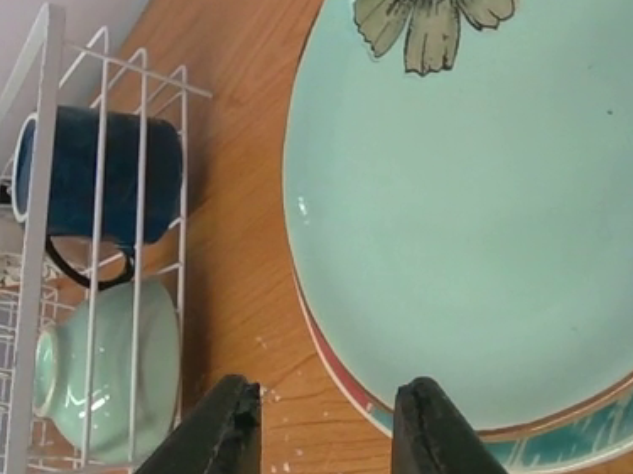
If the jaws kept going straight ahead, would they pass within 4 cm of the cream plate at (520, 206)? No
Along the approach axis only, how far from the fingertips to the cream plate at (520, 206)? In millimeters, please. Something like 114 mm.
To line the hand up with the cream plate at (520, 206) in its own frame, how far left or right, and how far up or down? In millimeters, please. Shift 60 mm to the right and 33 mm down.
